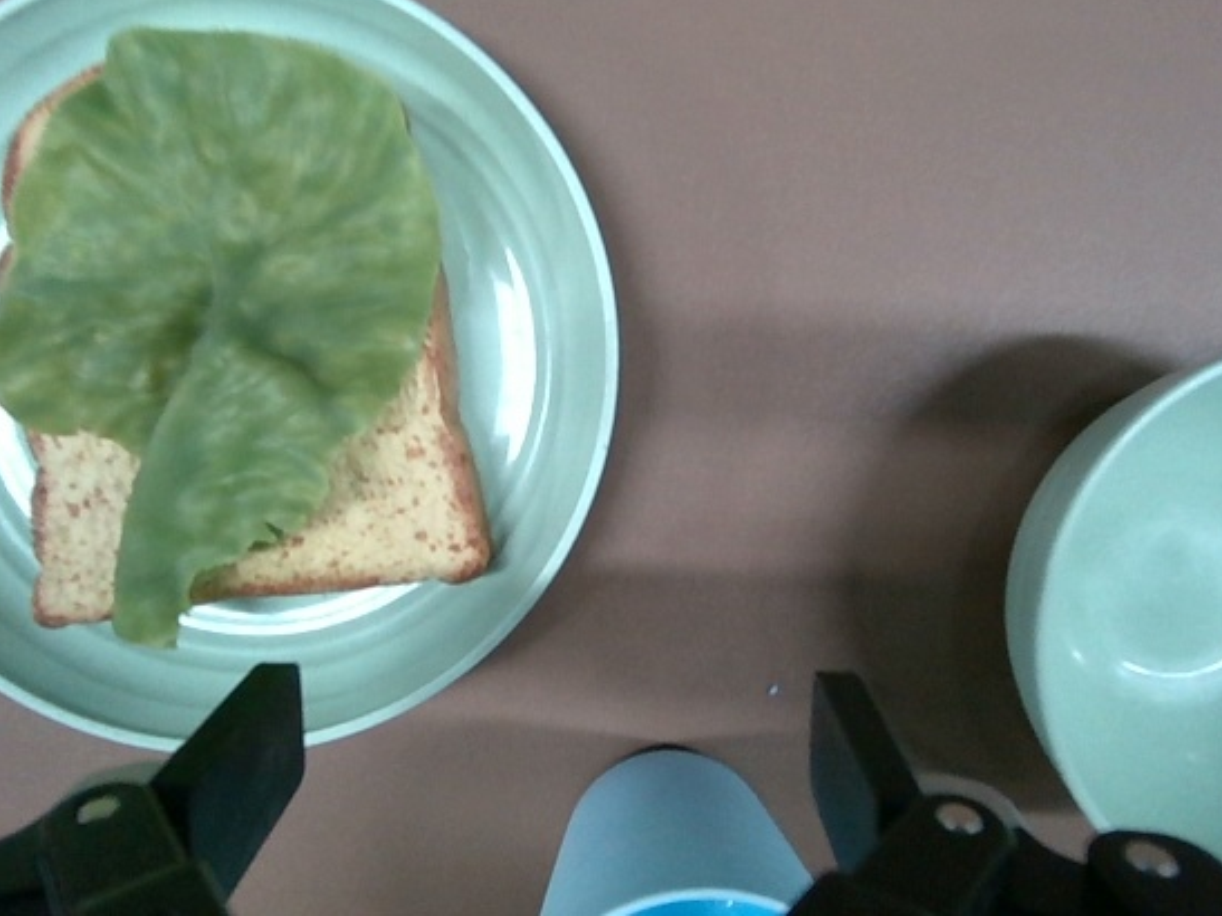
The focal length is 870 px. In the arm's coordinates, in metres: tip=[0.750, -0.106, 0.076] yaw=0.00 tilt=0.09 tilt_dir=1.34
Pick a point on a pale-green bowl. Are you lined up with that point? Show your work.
Pale-green bowl: at (1165, 581)
Going straight down, the gripper lands at: (570, 614)
Error right in the picture ~ 0.158 m
Error up in the picture ~ 0.008 m
Picture right, in the arm's axes = (cos(yaw), sin(yaw)) = (cos(0.00), sin(0.00)) = (1.000, 0.000)
Picture up, in the arm's axes = (-sin(yaw), cos(yaw)) = (0.000, 1.000)
Move = error right * picture right + error up * picture up = 0.158 * (1.000, 0.000) + 0.008 * (0.000, 1.000) = (0.158, 0.008) m
New position = tip + move = (0.750, -0.106) + (0.158, 0.008) = (0.908, -0.098) m
Length of the move = sqrt(0.158**2 + 0.008**2) = 0.158 m
Lined up (within 0.02 m)? 0.158 >= 0.02, so no
